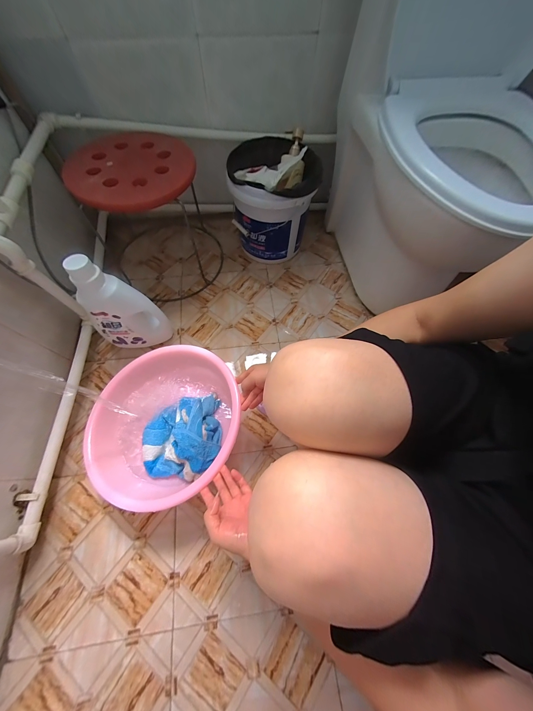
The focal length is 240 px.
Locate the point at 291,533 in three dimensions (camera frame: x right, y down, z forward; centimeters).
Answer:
(1.7, 11.9, 15.9)

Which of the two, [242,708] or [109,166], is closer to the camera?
[242,708]

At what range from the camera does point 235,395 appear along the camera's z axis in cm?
51.5

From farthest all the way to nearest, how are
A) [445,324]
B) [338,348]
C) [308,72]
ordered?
[308,72] → [445,324] → [338,348]

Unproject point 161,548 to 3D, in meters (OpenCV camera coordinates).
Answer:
(-0.225, 0.416, 0.514)

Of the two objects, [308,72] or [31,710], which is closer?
[31,710]

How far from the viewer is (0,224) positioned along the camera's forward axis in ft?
1.54

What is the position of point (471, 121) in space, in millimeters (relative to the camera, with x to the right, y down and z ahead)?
(455, -518, 529)

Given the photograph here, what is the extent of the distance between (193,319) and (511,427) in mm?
731

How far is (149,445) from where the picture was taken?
54.5 centimetres

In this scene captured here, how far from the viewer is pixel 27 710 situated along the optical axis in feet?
1.33

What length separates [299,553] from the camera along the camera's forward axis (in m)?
0.15

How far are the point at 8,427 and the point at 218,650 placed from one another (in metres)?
0.61

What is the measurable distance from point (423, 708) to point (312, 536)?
0.653 feet

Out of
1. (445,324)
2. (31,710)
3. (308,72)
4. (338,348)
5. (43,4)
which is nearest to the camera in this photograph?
(338,348)

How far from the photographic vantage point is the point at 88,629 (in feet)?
1.48

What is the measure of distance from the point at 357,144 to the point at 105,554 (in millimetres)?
1102

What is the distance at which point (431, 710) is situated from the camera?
7.53 inches

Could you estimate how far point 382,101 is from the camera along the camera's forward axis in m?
0.53

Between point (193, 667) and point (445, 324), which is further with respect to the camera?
point (193, 667)

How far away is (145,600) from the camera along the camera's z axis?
18.72 inches

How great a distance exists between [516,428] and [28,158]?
100.8 centimetres

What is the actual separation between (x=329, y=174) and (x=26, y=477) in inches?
47.07
